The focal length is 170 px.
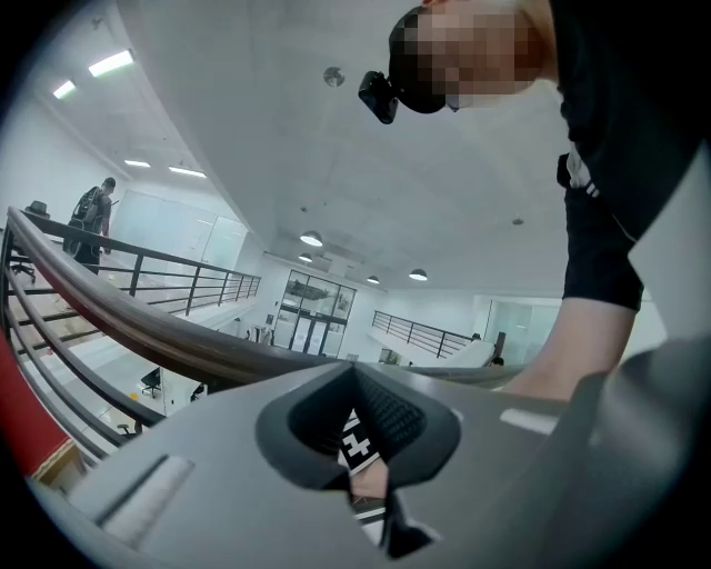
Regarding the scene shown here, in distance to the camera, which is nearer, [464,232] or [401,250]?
[464,232]

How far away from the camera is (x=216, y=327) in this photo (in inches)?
106.49

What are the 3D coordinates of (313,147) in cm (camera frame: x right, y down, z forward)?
(-66.7, -229.8, 232.0)

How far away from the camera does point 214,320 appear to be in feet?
8.50

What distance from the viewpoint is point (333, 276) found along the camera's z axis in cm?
778.5

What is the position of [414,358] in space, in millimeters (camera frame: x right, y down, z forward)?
(1866, 2263, 4743)

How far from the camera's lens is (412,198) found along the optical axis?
9.766 ft

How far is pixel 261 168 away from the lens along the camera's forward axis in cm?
250.5

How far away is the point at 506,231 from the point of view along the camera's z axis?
276.6 cm

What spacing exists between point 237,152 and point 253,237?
3234 millimetres

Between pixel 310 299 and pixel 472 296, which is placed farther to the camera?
pixel 310 299

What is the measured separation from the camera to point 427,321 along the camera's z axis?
17.568 feet

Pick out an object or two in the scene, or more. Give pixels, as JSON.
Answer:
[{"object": "handrail", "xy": [168, 333]}]

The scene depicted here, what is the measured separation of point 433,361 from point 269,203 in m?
6.13

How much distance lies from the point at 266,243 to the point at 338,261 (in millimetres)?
2593

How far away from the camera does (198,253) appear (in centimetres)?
333.8

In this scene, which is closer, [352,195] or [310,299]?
[352,195]

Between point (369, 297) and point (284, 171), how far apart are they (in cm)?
631.0
